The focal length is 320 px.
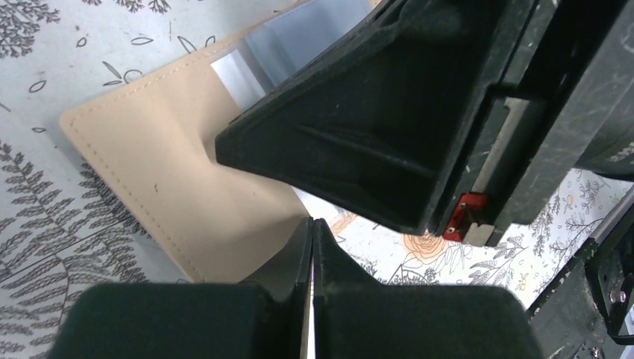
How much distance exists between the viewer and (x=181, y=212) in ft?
0.414

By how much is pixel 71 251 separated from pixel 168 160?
46 millimetres

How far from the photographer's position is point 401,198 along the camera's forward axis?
105mm

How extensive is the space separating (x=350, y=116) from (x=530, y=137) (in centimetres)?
4.8

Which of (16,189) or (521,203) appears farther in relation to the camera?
(16,189)

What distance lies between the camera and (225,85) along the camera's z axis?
138mm

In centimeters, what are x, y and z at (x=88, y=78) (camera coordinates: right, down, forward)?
(-8.4, -3.8, 11.6)

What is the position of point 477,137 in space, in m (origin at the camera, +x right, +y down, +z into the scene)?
(0.040, -0.012, 0.081)

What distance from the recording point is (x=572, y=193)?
27.8cm

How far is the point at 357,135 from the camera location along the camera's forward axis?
0.102 meters

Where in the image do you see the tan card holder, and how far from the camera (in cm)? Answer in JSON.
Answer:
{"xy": [157, 172], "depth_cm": 12.2}

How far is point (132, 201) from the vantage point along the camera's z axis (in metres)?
0.118

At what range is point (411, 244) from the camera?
188mm

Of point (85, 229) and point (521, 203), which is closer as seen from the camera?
point (521, 203)

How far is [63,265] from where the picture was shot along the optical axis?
0.111 meters

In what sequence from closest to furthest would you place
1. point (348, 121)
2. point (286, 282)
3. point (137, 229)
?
1. point (286, 282)
2. point (348, 121)
3. point (137, 229)

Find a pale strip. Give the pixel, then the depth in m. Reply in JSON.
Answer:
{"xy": [238, 75], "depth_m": 0.141}

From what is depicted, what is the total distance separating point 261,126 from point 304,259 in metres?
0.046

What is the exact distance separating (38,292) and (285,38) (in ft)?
0.448
